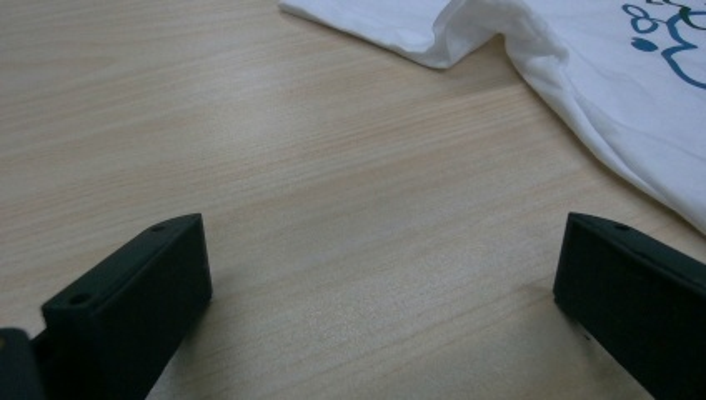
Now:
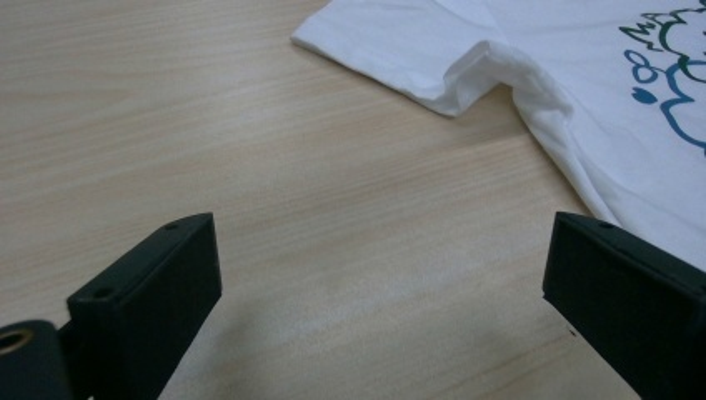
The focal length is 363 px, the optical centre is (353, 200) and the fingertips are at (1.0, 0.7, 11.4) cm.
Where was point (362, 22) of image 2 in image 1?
out of view
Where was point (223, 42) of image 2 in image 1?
[211, 12]
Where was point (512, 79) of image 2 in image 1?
[503, 24]
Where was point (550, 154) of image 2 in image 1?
[546, 99]
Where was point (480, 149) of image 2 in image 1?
[473, 98]
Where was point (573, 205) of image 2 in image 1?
[571, 147]
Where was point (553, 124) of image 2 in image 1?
[548, 68]
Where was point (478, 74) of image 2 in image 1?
[467, 21]
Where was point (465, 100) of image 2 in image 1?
[456, 51]
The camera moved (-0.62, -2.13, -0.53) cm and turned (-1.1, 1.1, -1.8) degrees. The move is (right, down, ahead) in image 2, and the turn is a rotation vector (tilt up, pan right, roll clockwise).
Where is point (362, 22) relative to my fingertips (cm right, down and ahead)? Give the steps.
Match in image 1: out of view, so can't triangulate
Depth ≈ 20.7 cm
Right of the camera = (x − centre x) × depth / focal length = (362 − 353) × 20.7 / 363 = 0.5 cm
Down from the camera = (y − centre y) × depth / focal length = (22 − 200) × 20.7 / 363 = -10.2 cm
Offset = (right, down, depth) − fingertips = (0.5, -10.2, 20.7) − (1.0, 0.7, 11.4) = (-0.5, -10.9, 9.3) cm
Between the fingers? no
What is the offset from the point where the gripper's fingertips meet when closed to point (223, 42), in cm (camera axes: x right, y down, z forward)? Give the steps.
Match in image 1: (211, 12)
Lens distortion: small
With the camera's turn undone = (211, 12) rotated by (1.1, -1.1, 1.8) degrees = (208, -3)
Parallax in y = -3 − 42 = -45 px
Pixels from centre = -3 − 200 = -203 px
Depth = (focal length × move down − pixels from centre × move ahead) / parallax = (363 × (-2.13) − (-203) × (-0.53)) / (-45) = (-773.19 − 107.59) / (-45) = -880.78 / (-45) = 19.6 cm
Right of the camera = (x − centre x) × depth / focal length = (223 − 353) × 19.6 / 363 = -7.0 cm
Down from the camera = (y − centre y) × depth / focal length = (42 − 200) × 19.6 / 363 = -8.5 cm
Offset = (right, down, depth) − fingertips = (-7.0, -8.5, 19.6) − (1.0, 0.7, 11.4) = (-8.0, -9.2, 8.2) cm
Between the fingers? no
